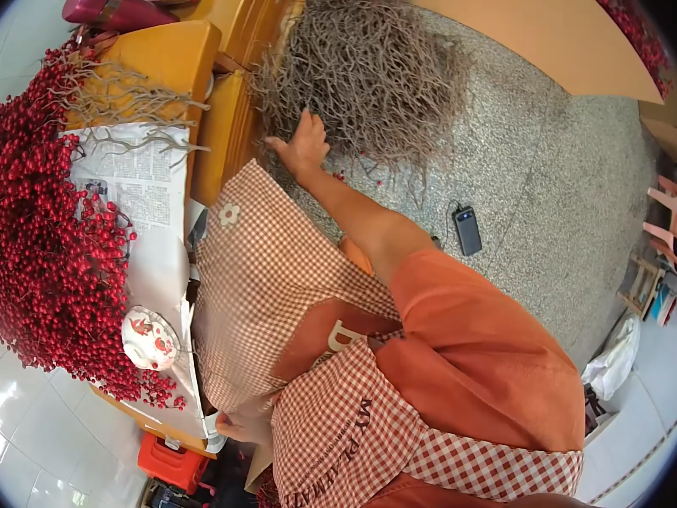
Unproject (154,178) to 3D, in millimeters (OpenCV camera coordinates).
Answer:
(-220, -92, 247)

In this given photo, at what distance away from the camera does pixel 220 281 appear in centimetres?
35.3

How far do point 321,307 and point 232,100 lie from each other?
0.385 metres

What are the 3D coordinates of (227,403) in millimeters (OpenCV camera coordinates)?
(-218, 298, 422)

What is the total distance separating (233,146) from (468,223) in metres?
0.678

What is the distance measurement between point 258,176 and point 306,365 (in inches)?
12.45

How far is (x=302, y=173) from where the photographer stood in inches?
17.15

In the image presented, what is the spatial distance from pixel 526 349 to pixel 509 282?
917mm

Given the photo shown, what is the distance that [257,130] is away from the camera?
21.65 inches

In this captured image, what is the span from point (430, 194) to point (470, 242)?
198 mm

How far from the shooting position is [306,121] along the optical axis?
45.4 centimetres

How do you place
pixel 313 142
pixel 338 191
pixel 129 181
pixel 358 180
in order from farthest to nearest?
pixel 358 180 → pixel 313 142 → pixel 338 191 → pixel 129 181

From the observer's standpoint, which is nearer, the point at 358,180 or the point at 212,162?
the point at 212,162

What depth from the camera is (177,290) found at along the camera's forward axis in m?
0.300

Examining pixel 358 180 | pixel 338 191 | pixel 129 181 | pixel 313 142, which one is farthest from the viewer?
pixel 358 180

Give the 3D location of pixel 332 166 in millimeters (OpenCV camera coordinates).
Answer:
(-15, -248, 708)

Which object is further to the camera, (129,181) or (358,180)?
(358,180)

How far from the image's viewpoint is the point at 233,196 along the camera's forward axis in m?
0.395

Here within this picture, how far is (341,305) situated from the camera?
372 mm

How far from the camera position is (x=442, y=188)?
0.731 metres

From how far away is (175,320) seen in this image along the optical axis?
1.081 feet

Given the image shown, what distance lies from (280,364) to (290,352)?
0.111ft
